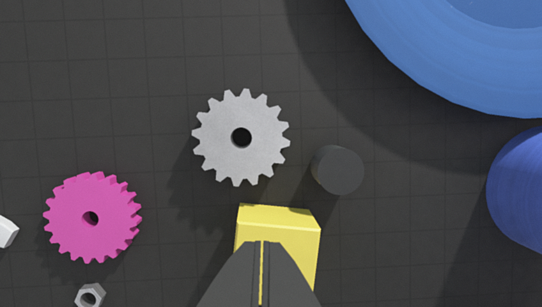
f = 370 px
The nut near x=92, y=290 has a depth from the camera of 20.1 centimeters.
The Euclidean distance from the cube near x=282, y=230 to the gear near x=232, y=155 measures 4.6 centimeters.
The camera is separated from the cap near x=337, y=169 by 18.4 centimeters.
